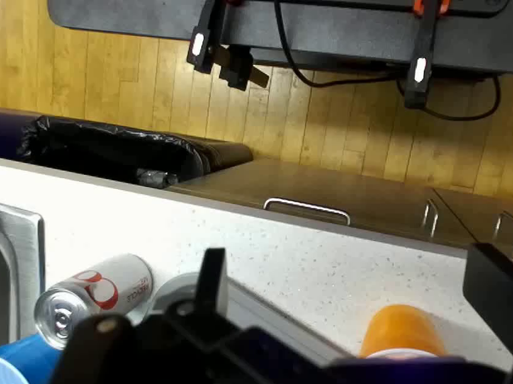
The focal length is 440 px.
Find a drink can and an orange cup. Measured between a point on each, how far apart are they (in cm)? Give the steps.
Drink can: at (111, 287), depth ≈ 38.8 cm
Orange cup: at (400, 337), depth ≈ 32.6 cm
Offset in the image plane ≈ 23.5 cm
Depth offset = 38.8 - 32.6 = 6.2 cm
Distance = √(offset in the image plane² + depth offset²) = √(23.5² + 6.2²) = 24.3 cm
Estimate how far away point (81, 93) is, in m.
1.390
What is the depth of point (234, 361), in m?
0.090
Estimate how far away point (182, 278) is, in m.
0.425
